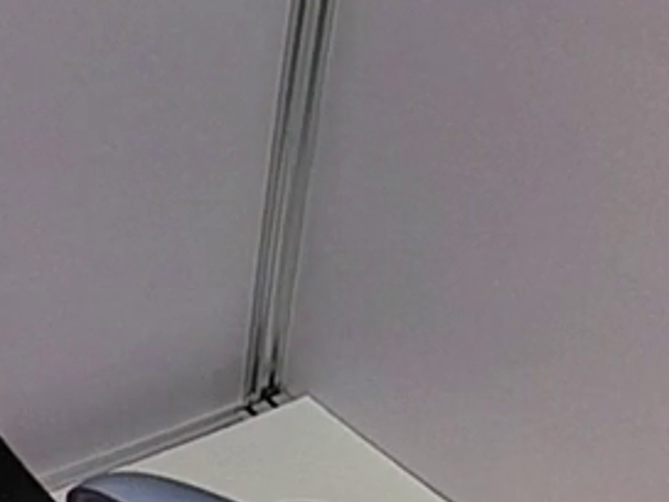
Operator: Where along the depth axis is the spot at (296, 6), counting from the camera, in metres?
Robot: roughly 0.774 metres
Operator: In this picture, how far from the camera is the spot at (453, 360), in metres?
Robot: roughly 0.764 metres
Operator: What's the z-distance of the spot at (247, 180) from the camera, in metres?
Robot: roughly 0.838 metres
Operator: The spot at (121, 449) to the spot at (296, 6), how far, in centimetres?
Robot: roughly 48.7 centimetres
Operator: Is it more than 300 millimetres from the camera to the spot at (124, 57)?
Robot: yes
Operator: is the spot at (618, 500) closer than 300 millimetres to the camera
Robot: no
